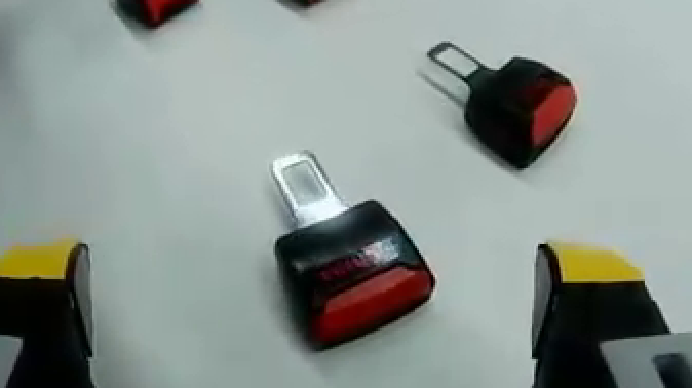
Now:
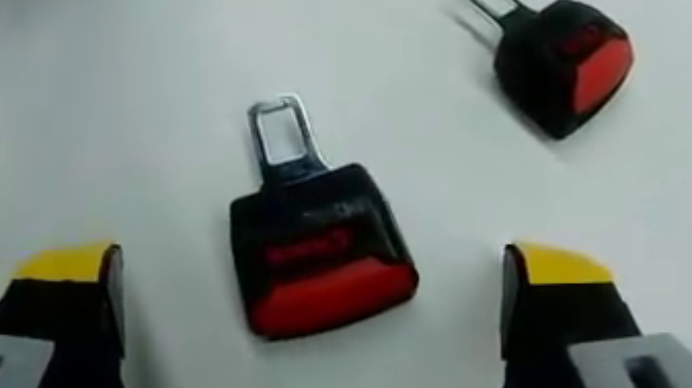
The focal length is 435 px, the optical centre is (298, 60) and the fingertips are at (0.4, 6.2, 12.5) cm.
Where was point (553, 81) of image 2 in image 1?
[515, 124]
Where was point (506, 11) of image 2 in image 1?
[470, 71]
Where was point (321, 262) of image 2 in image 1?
[361, 275]
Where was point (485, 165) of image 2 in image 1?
[466, 194]
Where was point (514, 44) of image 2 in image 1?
[481, 99]
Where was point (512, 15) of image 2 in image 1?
[475, 74]
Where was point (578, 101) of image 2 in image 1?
[534, 138]
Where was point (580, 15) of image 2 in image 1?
[531, 70]
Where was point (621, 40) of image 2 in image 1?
[565, 86]
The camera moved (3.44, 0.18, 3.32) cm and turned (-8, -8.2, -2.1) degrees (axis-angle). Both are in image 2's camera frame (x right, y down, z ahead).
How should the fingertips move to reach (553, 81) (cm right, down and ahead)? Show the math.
Same point in image 1: (515, 124)
Lens distortion: too large to triangulate
Depth by eye: about 14.3 cm
Right of the camera: about 9.5 cm
Down from the camera: about 0.8 cm
From the fingertips = (right, down, depth) - fingertips = (9.5, 0.8, 14.3) - (0.4, 6.2, 12.5) = (9.1, -5.4, 1.8) cm
Would the fingertips close on that exact spot? no
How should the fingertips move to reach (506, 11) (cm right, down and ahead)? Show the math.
Same point in image 1: (470, 71)
Lens distortion: too large to triangulate
Depth by eye: about 20.1 cm
Right of the camera: about 10.5 cm
Down from the camera: about -2.5 cm
From the fingertips = (right, down, depth) - fingertips = (10.5, -2.5, 20.1) - (0.4, 6.2, 12.5) = (10.1, -8.7, 7.6) cm
Would the fingertips close on that exact spot? no
